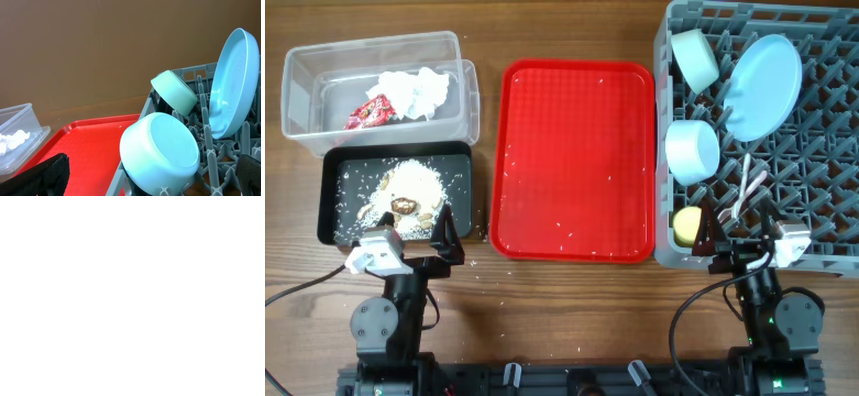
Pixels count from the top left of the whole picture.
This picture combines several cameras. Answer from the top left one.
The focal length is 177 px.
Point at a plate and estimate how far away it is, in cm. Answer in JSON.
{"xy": [233, 81], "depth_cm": 33.3}
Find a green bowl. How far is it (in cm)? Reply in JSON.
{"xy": [174, 91], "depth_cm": 35.9}
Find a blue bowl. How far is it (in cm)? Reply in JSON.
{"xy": [162, 152], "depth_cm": 21.0}
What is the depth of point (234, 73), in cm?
33.4
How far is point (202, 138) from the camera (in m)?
0.348
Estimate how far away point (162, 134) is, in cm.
23.2
